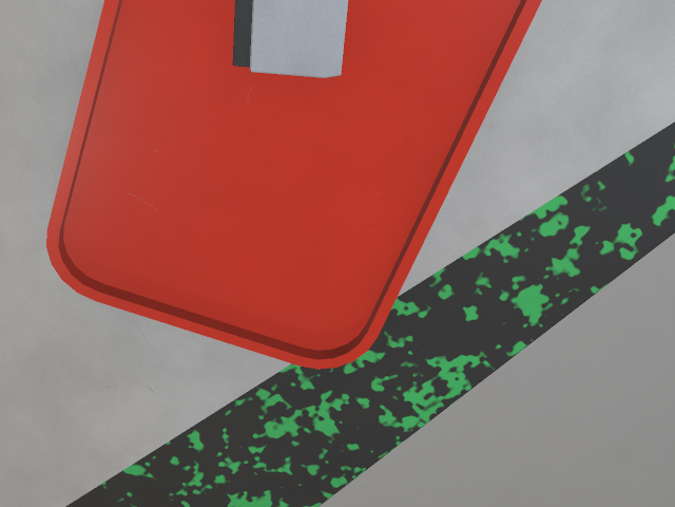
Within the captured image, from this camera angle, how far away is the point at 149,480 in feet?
1.446

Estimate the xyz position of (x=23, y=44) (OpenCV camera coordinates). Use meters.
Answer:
(-0.125, -0.083, 0.334)

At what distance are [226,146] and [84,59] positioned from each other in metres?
0.066

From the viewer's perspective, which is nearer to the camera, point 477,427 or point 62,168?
point 62,168

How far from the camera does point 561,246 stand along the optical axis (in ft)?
1.242

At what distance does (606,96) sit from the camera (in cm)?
34.7

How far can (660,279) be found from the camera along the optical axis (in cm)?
111.6

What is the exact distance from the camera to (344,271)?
14.96 inches

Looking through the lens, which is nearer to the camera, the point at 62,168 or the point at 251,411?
the point at 62,168

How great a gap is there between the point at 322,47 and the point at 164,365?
0.576 feet

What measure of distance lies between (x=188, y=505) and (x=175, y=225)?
16.7cm

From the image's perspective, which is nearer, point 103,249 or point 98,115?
point 98,115

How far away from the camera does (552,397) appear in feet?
3.949

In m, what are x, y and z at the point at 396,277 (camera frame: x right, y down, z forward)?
(0.026, 0.010, 0.373)

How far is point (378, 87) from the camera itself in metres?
0.341

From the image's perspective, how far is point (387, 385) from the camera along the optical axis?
1.355 ft

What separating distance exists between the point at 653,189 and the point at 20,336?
11.57 inches
